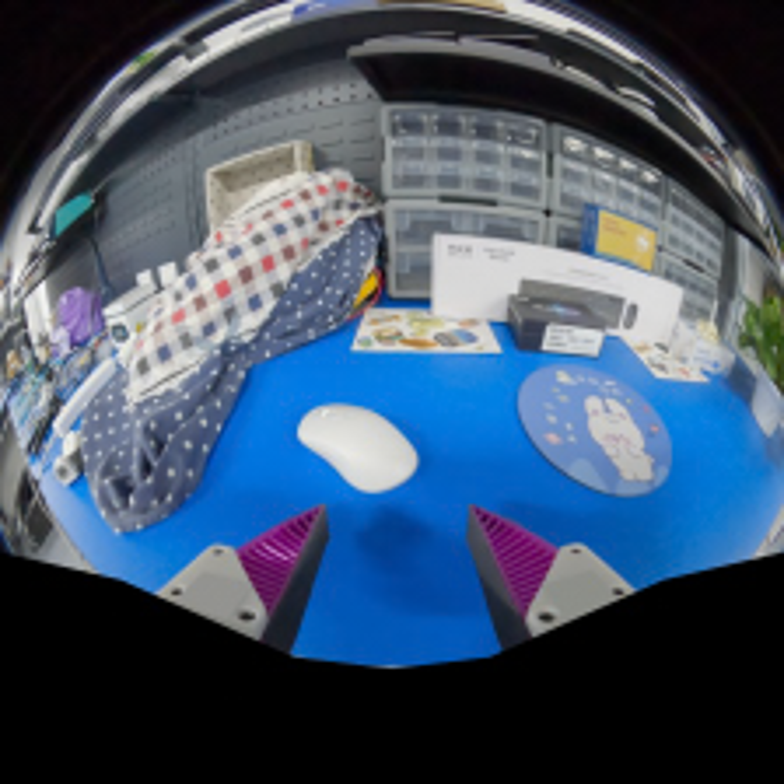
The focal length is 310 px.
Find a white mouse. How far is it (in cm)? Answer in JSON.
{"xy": [362, 446], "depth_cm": 24.7}
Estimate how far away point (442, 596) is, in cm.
16.7
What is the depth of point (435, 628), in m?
0.148
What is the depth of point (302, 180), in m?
0.421
